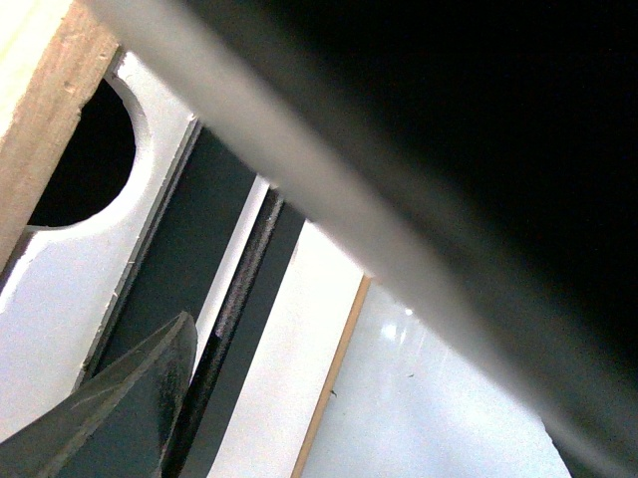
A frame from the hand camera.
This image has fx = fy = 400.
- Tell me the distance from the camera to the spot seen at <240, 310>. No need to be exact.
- around 4 inches
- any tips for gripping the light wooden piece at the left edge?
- Grip it squarely across its narrow width and go easy, since its edge looks a bit rough.
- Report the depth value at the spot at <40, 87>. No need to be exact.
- around 3 inches
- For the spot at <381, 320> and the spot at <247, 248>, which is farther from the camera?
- the spot at <381, 320>
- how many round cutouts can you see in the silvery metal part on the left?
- There is one round cutout visible.
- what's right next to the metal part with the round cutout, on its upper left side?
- A light wooden piece is next to it and partly covers the cutout.
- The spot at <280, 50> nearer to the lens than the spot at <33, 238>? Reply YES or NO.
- NO
